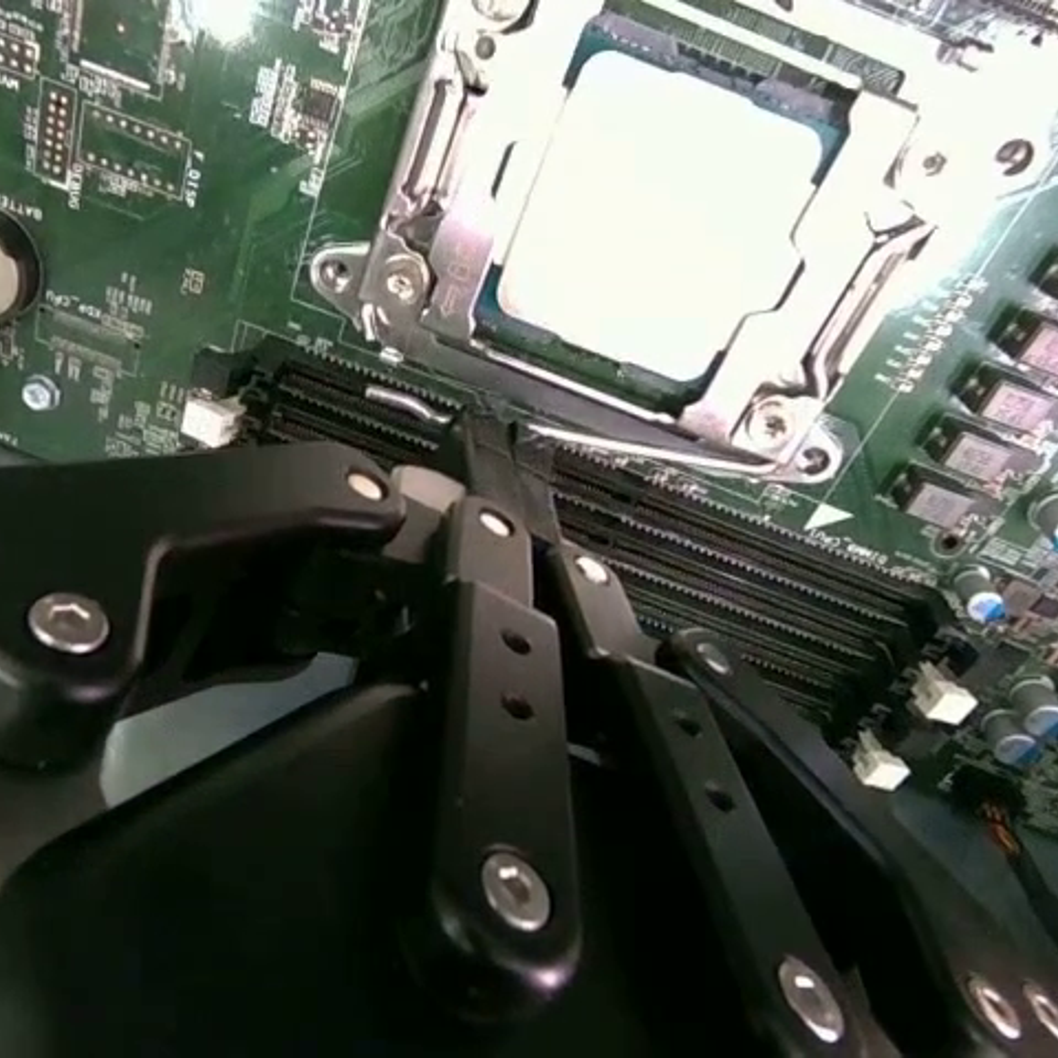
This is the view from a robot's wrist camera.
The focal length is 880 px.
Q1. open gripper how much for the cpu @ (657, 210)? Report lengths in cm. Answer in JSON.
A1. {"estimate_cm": 4.4}

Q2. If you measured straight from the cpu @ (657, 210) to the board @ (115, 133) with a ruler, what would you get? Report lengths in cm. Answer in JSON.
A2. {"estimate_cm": 9.4}

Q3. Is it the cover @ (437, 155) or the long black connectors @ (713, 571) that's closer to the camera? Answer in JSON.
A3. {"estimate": "cover"}

